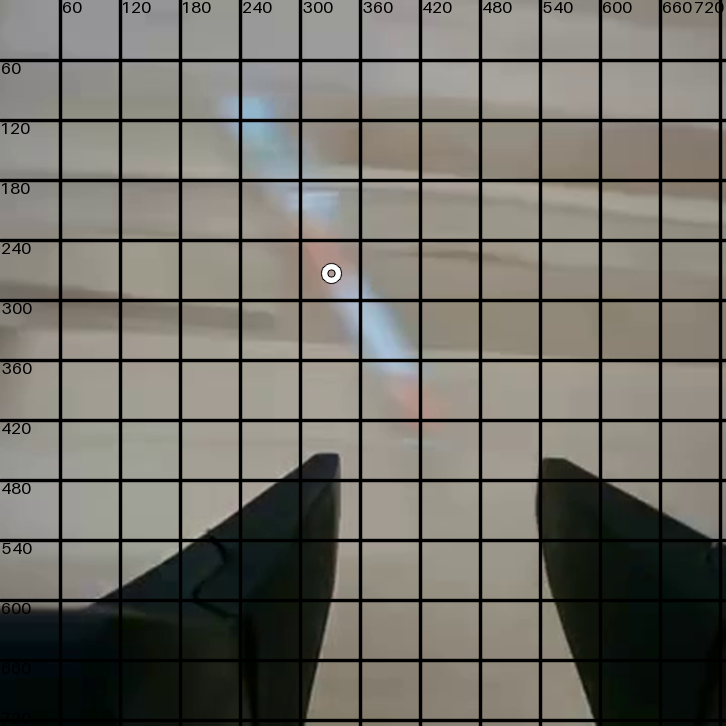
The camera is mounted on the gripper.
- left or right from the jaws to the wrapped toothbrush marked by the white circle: Left.
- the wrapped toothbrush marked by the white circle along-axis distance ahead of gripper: 21.2 centimetres.
